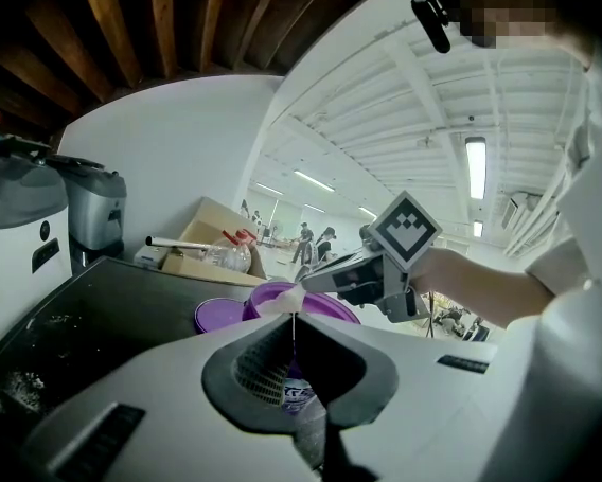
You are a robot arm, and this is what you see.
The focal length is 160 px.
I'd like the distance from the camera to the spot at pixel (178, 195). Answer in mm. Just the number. 1056
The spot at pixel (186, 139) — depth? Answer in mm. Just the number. 951
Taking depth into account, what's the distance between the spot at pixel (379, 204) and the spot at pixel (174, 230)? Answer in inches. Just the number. 188.3
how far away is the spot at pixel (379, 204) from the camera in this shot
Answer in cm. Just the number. 437.3
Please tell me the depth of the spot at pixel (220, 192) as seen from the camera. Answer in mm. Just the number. 1267
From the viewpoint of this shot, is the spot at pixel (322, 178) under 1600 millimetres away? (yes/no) no
